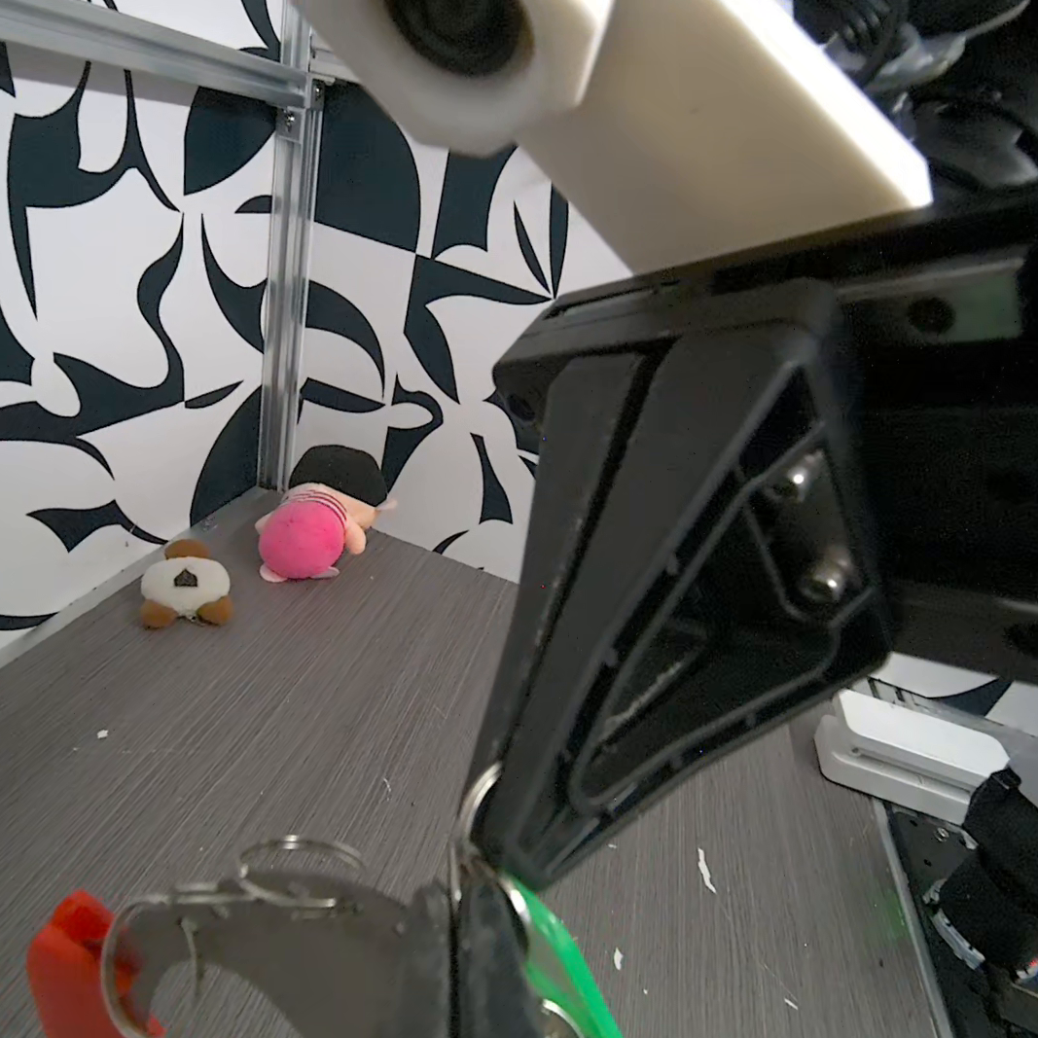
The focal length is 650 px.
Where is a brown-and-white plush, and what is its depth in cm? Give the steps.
Location: (184, 583)
Opposite edges: (139, 586), (228, 580)
Apparent span = √((228 - 139)² + (586 - 580)²) = 89 px
Real span ≈ 7.7 cm
Distance from the camera = focal length · real span / apparent span = 650 · 7.7 / 89 = 56.2 cm
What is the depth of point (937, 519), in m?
0.106
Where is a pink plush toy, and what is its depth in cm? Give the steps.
Location: (320, 525)
Opposite edges: (280, 582), (366, 452)
Apparent span = √((366 - 280)² + (582 - 452)²) = 156 px
Real span ≈ 17.5 cm
Distance from the camera = focal length · real span / apparent span = 650 · 17.5 / 156 = 72.9 cm
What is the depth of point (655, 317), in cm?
11.2
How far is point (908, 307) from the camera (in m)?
0.092
